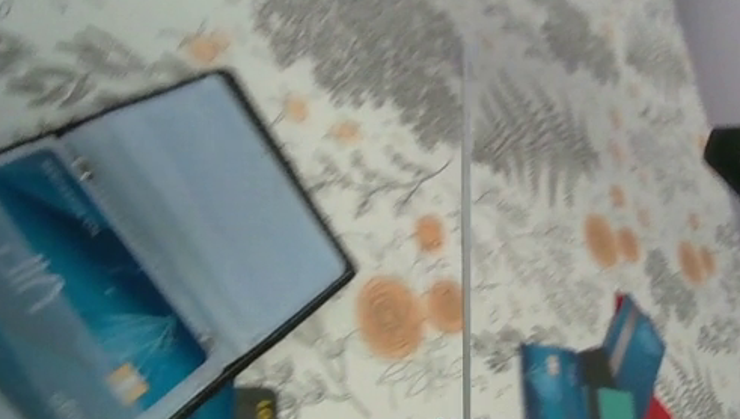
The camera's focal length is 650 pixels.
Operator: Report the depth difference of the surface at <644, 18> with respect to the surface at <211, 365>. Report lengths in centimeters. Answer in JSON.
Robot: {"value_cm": 41.7}
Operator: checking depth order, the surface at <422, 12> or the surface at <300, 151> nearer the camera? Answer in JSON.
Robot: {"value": "surface at <300, 151>"}
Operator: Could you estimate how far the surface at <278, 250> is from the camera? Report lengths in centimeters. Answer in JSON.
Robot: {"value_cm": 26.3}
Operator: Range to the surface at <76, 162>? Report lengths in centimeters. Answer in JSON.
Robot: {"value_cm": 22.7}
